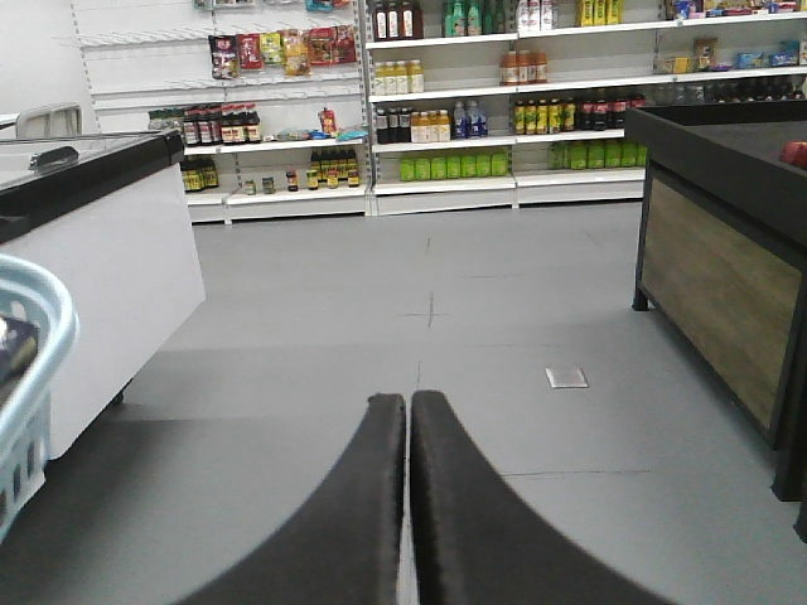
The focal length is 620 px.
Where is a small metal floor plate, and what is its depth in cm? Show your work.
Pixel: (561, 377)
Edges: (547, 377), (585, 377)
Span in the image = 585 - 547 = 38 px
Physical span: about 11.7 cm
Distance from the camera = focal length * physical span / span in the image = 620 * 11.7 / 38 = 190.9 cm
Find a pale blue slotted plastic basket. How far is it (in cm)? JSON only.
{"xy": [29, 400], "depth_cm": 35.3}
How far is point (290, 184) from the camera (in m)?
4.036
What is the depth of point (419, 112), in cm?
389.0
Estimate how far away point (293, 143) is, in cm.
391.3
